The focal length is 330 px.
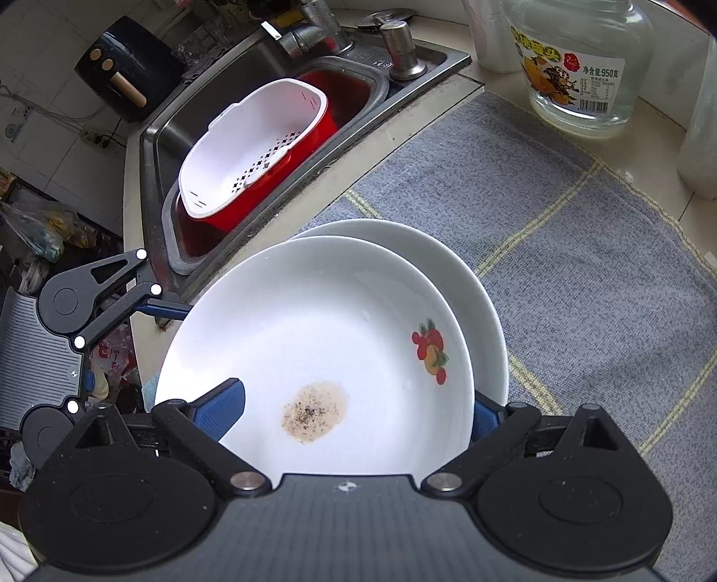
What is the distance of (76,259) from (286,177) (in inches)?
58.11

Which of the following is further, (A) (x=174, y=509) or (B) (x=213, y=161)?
(B) (x=213, y=161)

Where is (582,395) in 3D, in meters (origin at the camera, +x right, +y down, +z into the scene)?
(0.124, 0.047, 0.138)

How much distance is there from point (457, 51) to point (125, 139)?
1.577m

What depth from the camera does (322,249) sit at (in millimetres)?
161

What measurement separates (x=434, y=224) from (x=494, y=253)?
0.045 meters

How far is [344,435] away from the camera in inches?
5.88

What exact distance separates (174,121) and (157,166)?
7.41 inches

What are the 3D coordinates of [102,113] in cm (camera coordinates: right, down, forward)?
(-112.3, -88.6, 102.0)

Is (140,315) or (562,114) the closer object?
(562,114)

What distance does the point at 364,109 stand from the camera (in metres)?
0.289

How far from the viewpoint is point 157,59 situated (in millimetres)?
599

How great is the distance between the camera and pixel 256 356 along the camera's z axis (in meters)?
0.183

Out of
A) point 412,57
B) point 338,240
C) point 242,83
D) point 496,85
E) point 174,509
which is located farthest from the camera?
point 242,83

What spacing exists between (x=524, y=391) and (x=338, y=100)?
1.142 ft

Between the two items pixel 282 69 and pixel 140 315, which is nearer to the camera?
pixel 140 315

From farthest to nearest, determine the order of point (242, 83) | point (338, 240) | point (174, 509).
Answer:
point (242, 83) → point (338, 240) → point (174, 509)

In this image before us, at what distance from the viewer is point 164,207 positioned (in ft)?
1.377

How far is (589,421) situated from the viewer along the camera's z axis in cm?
7.3

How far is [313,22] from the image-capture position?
31.9cm

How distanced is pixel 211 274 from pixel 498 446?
0.289 meters

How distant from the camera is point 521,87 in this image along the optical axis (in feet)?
0.710

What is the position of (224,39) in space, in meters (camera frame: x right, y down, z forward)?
(-0.296, -0.646, 0.568)
